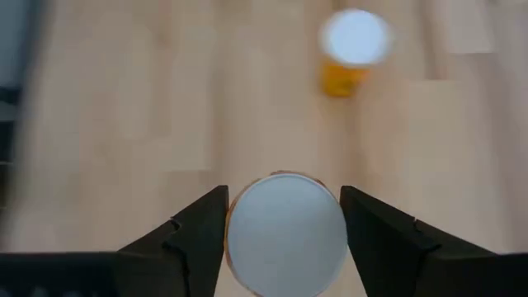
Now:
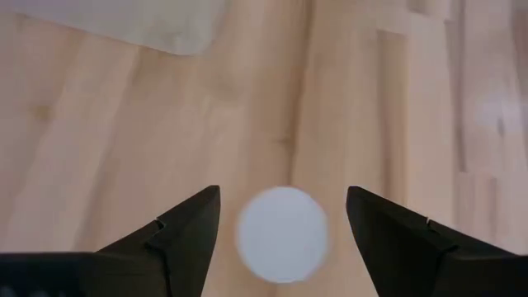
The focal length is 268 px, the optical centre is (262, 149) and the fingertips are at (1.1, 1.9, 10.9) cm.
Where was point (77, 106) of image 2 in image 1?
[184, 30]
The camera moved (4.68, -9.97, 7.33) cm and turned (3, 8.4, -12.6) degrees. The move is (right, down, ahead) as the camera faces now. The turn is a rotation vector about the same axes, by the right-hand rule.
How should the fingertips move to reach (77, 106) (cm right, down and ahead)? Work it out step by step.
Same point in image 1: (184, 30)
Lens distortion: small
With the camera's turn undone = (184, 30) rotated by (-3, -8.4, 12.6) degrees = (170, 23)
Parallax in x = 170 - 77 = 93 px
Pixels from centre = 170 - 262 = -92 px
Depth = (focal length * move right - pixels from centre * move ahead) / parallax = (268 * 4.68 - (-92) * 7.33) / 93 = (1254.24 - (-674.36)) / 93 = 1928.6 / 93 = 20.7 cm
Right of the camera ~ -14.5 cm
Down from the camera ~ -3.4 cm
From the fingertips = (right, down, depth) - fingertips = (-14.5, -3.4, 20.7) - (1.1, 1.9, 10.9) = (-15.6, -5.3, 9.8) cm
Between the fingers? no
